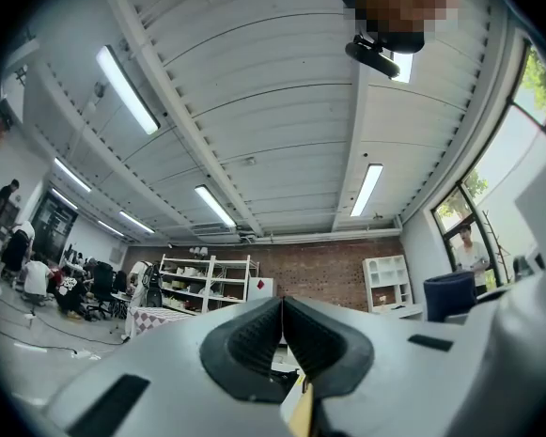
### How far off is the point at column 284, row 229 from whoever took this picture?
3.83 m.

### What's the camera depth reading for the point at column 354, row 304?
2.57 m.

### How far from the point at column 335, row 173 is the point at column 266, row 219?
1.93 m.

